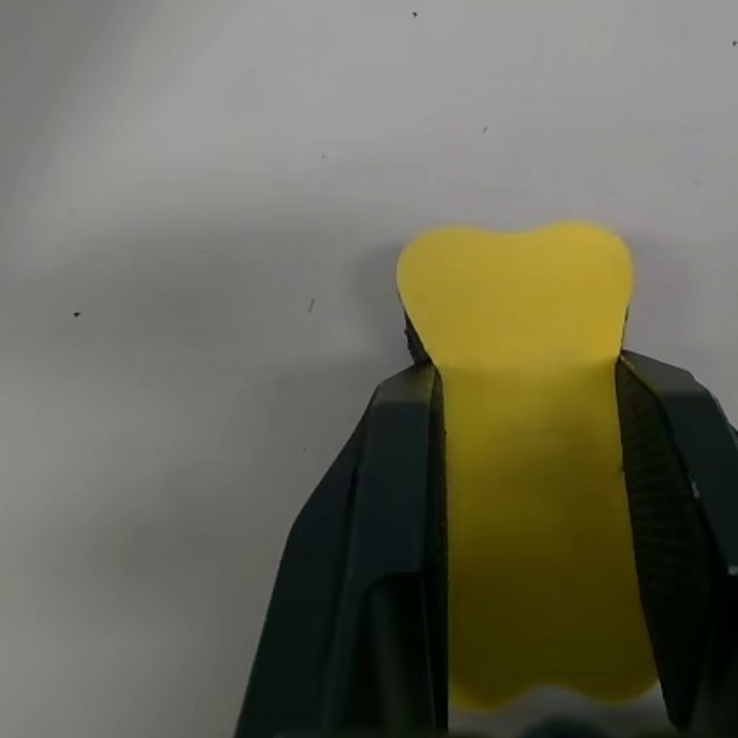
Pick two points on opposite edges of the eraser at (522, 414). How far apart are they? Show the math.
Real size ≈ 6.1 cm
Endpoints: (512, 233), (539, 685)
Size in pixels = √((539 - 512)² + (685 - 233)²) = 453 px
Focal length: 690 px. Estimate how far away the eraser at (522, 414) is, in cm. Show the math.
Depth = focal length × real size / size in pixels = 690 × 6.1 / 453 = 9.3 cm
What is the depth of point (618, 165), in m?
0.127
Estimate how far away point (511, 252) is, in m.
0.104
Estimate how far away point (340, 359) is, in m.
0.110
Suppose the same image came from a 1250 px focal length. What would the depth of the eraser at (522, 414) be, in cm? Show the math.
Depth = focal length × real size / size in pixels = 1250 × 6.1 / 453 = 16.8 cm
